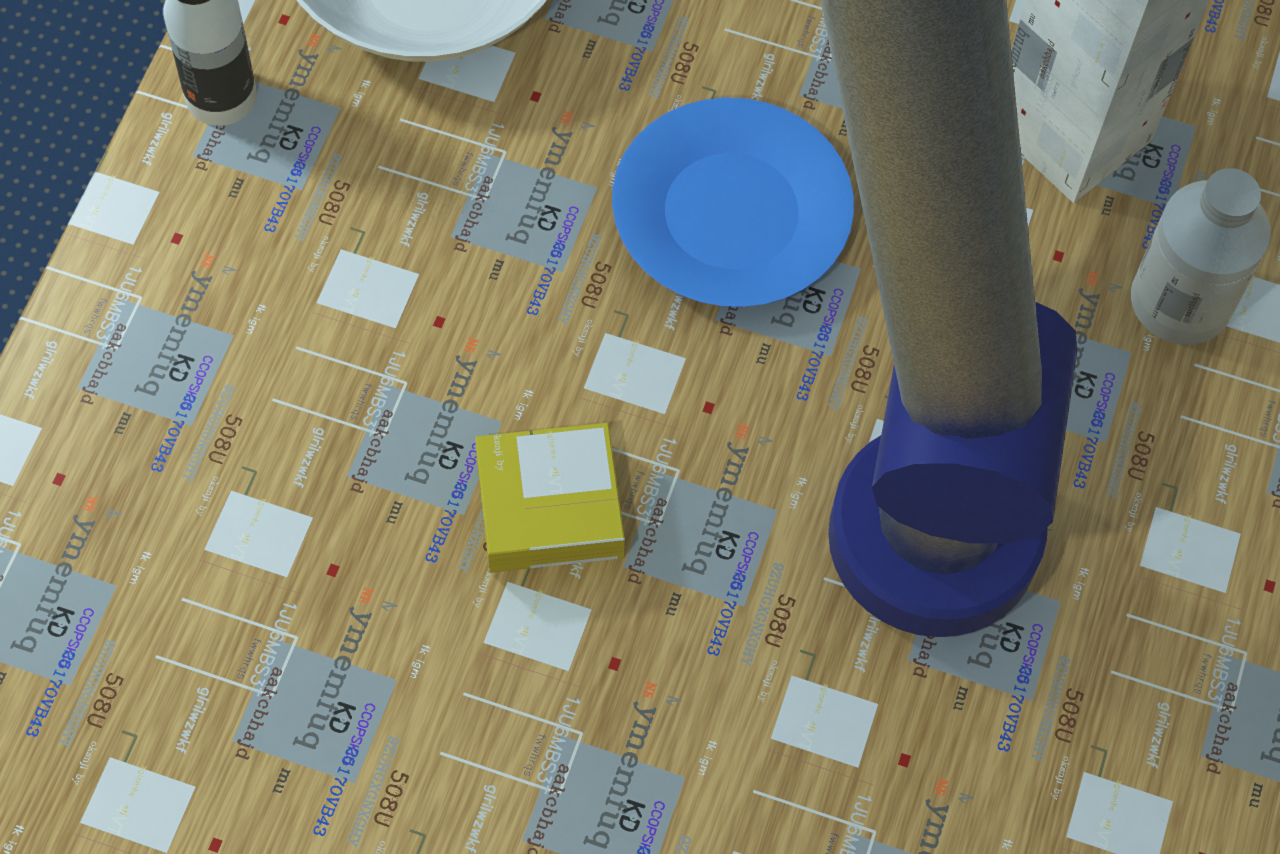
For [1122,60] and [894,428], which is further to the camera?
[1122,60]

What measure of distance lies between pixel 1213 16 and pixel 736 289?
0.364 meters

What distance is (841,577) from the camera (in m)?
1.340

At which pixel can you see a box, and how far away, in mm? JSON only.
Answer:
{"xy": [549, 497], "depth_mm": 1334}

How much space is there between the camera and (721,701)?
1.315m

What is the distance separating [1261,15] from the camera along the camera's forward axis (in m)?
1.518

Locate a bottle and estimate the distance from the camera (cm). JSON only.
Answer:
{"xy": [1201, 258], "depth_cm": 133.8}

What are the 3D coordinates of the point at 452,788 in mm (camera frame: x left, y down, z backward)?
(99, 191, -1290)

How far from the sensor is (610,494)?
133.5cm

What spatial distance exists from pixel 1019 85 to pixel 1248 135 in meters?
0.160

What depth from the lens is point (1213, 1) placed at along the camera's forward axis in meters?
1.521

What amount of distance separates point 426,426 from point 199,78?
0.245m

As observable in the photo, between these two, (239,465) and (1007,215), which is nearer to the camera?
(1007,215)

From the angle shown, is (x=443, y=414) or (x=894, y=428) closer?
(x=894, y=428)

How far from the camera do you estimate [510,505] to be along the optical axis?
1.331 meters

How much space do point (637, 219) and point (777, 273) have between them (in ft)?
0.288

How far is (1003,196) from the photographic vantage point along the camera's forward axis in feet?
3.282

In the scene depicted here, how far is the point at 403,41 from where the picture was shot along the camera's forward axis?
1.484 m

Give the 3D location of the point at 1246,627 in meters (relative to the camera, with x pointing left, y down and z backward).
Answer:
(-0.333, 0.110, -1.342)
